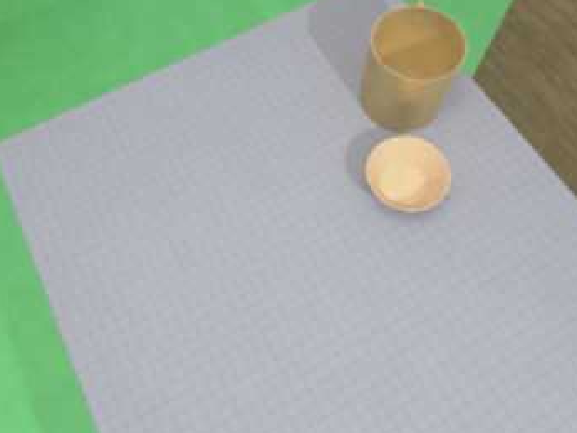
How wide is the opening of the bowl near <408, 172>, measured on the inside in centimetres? 8 cm
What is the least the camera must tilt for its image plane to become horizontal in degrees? 21°
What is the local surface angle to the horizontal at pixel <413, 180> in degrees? 1°
